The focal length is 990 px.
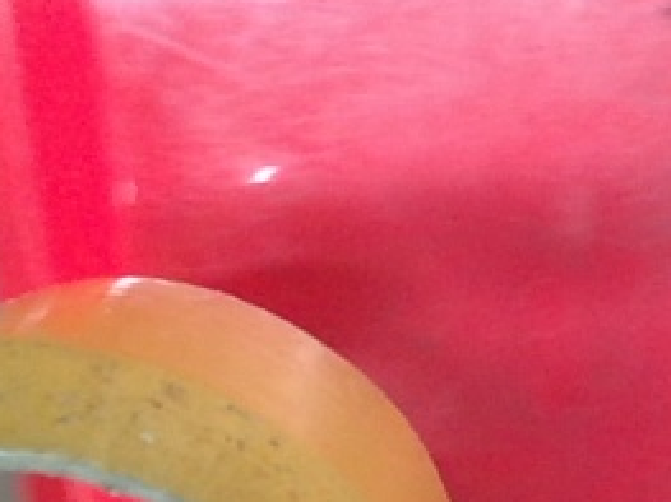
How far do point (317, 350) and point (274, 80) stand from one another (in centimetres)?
12.8

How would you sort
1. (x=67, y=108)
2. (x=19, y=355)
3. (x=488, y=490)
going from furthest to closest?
(x=488, y=490) > (x=67, y=108) > (x=19, y=355)

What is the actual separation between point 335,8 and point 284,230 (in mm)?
57

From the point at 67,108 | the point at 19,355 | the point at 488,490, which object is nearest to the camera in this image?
the point at 19,355

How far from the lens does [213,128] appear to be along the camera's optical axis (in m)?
0.259

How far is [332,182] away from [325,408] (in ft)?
0.446

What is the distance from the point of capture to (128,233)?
0.869ft

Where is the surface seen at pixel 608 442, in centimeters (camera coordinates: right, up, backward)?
(7.6, -5.3, -26.5)

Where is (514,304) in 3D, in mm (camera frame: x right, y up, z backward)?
(48, -14, -260)

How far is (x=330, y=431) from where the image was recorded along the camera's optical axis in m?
0.123

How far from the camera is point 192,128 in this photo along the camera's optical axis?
0.259 m

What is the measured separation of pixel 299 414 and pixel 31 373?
3.1 cm

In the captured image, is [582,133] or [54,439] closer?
[54,439]

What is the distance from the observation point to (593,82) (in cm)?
24.9

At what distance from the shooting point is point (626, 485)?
267mm

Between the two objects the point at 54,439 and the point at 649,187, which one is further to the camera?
the point at 649,187

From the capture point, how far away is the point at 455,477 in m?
0.270

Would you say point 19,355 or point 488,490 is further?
point 488,490

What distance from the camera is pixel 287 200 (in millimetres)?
261

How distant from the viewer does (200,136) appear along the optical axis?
0.259 meters

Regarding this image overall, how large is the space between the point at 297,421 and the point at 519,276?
0.490 feet

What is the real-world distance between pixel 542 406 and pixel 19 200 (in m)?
0.141

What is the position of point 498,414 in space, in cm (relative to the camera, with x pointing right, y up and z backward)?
(4.5, -4.5, -26.6)
